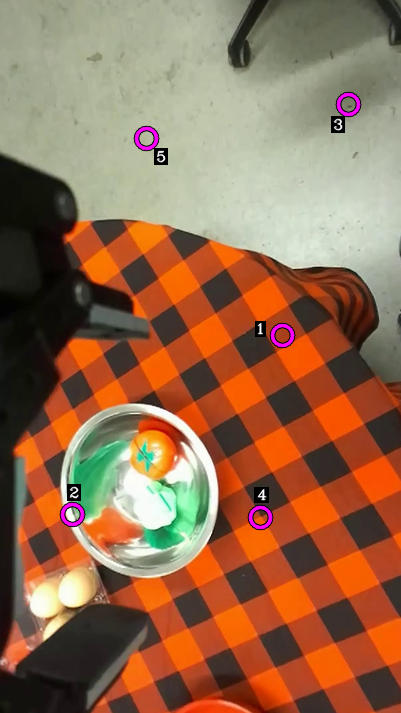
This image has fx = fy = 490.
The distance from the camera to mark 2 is 57.6 cm.
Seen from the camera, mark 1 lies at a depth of 59.7 cm.
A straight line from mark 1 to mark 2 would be 33.6 cm long.
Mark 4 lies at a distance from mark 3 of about 118.6 cm.
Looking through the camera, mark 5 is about 152.0 cm away.
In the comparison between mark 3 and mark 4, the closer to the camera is mark 4.
